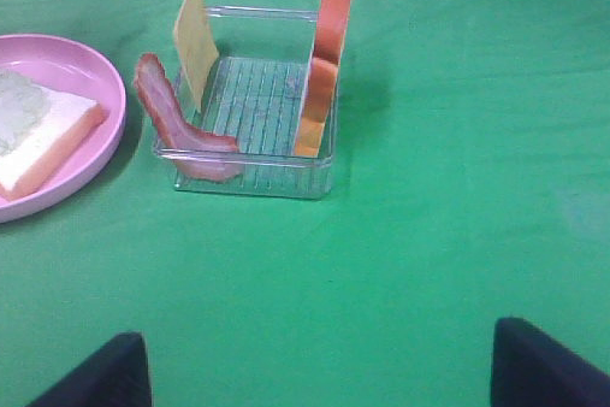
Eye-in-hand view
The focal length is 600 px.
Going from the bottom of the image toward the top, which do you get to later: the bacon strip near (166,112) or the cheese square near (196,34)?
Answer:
The cheese square
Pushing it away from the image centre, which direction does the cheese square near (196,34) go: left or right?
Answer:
Left
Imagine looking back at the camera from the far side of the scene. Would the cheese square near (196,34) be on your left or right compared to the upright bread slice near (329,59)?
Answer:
Right
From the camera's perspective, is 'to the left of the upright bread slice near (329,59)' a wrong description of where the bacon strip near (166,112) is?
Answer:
No
